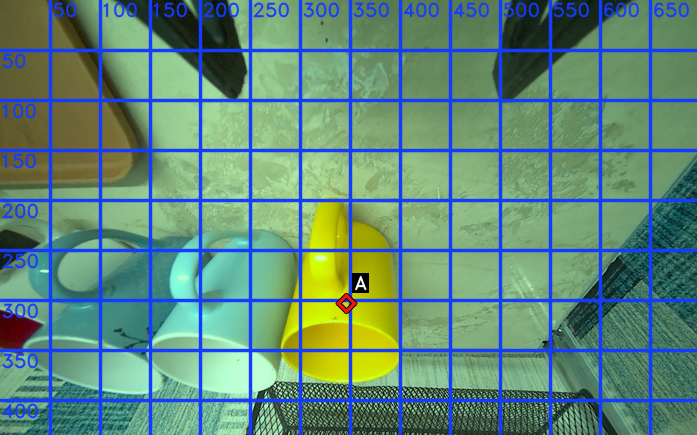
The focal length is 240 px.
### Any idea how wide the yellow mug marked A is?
7.2 centimeters

